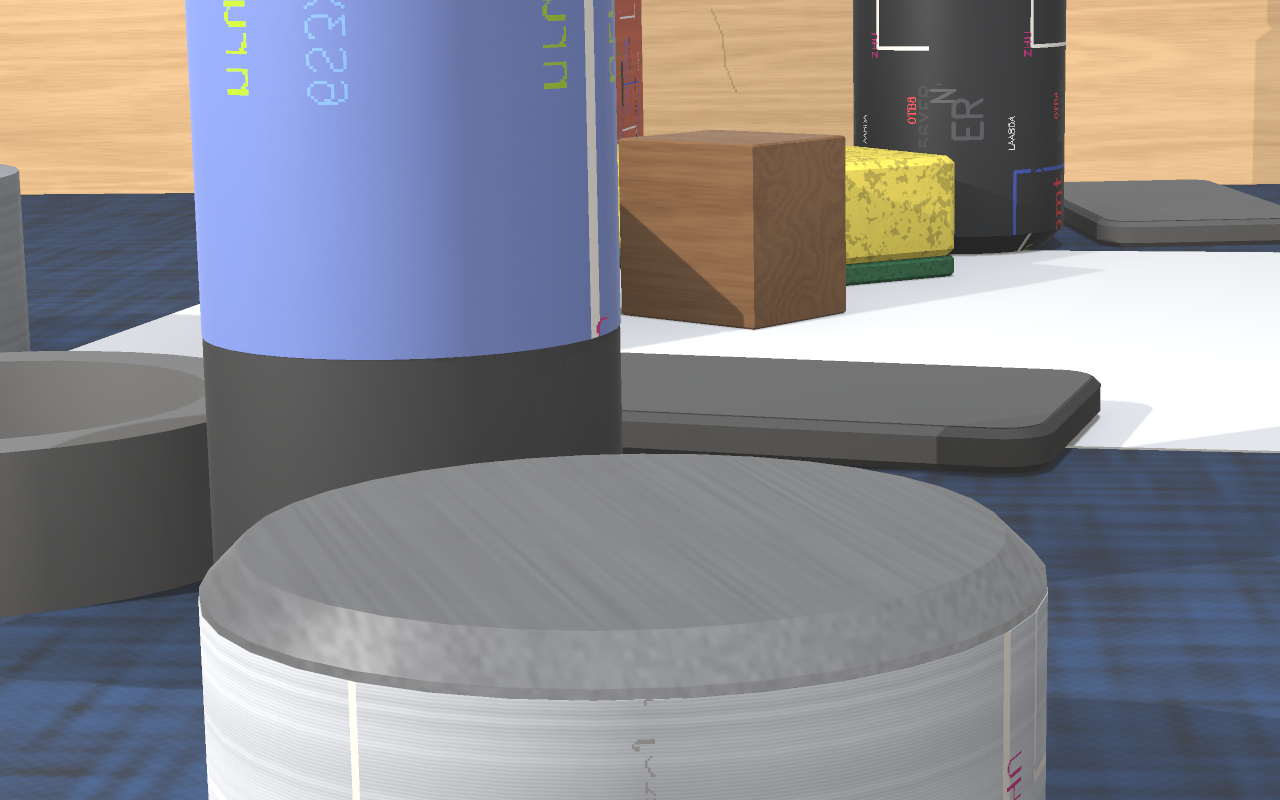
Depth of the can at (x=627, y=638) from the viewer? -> approx. 8.3 in
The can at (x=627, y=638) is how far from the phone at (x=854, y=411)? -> approx. 9.8 in
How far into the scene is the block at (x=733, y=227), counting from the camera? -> approx. 24.2 in
